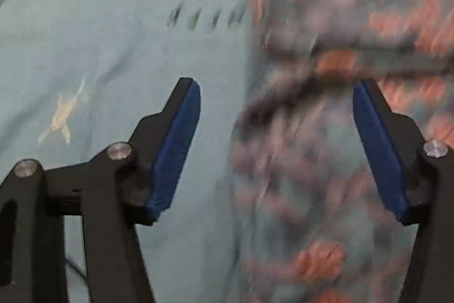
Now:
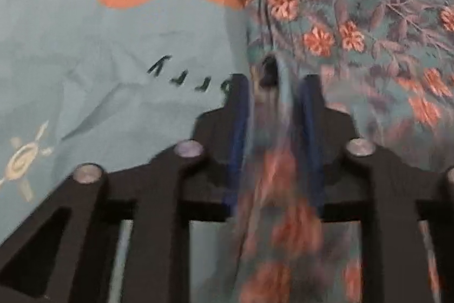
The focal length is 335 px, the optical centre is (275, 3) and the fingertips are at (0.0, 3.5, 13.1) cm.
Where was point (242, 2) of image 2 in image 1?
out of view
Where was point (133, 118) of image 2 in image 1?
[156, 60]
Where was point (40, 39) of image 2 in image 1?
[79, 19]
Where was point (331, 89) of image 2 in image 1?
[323, 10]
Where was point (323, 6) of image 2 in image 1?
out of view
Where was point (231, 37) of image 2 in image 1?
out of view
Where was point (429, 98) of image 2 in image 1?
[426, 15]
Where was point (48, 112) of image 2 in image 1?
[86, 71]
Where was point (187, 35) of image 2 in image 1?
out of view
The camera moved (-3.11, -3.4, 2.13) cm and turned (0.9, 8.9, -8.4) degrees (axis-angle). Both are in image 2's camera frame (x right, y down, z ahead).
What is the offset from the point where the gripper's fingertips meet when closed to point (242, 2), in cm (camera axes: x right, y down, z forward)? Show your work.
In image 1: out of view, so can't triangulate
Depth by eye ≈ 20.0 cm
Right of the camera = (x - centre x) · depth / focal length = (242 - 275) · 20.0 / 335 = -2.0 cm
Down from the camera = (y - centre y) · depth / focal length = (2 - 3) · 20.0 / 335 = -0.1 cm
Offset = (right, down, depth) - fingertips = (-2.0, -0.1, 20.0) - (0.0, 3.5, 13.1) = (-2.0, -3.6, 6.9) cm
Is that point where the fingertips would close? no
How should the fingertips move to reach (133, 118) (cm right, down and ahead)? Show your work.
In image 1: (156, 60)
Lens distortion: too large to triangulate
Depth by eye ≈ 14.8 cm
Right of the camera ≈ -7.0 cm
Down from the camera ≈ 5.7 cm
Offset = (right, down, depth) - fingertips = (-7.0, 5.7, 14.8) - (0.0, 3.5, 13.1) = (-7.0, 2.2, 1.7) cm
Is that point where the fingertips would close? no
